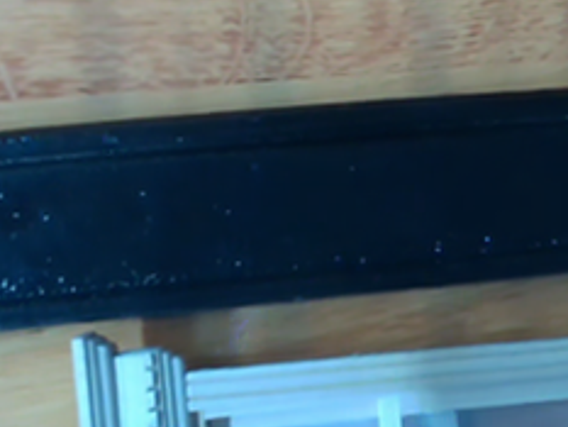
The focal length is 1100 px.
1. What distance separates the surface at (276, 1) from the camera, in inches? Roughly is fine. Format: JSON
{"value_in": 11}
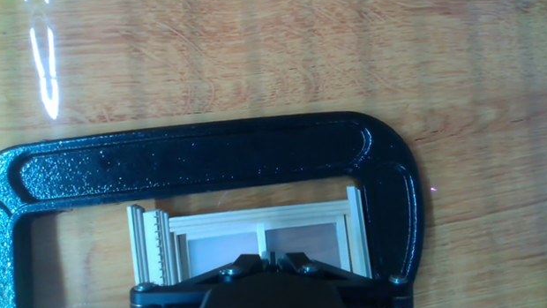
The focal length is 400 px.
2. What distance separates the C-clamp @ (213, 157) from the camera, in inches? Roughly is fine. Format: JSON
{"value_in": 10}
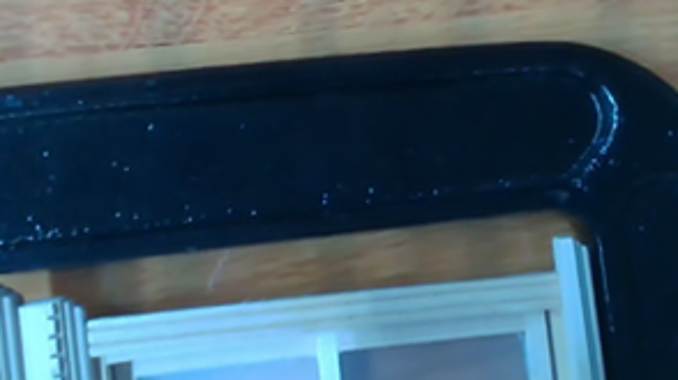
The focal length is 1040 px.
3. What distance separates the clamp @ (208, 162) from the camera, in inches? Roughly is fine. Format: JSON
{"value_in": 10}
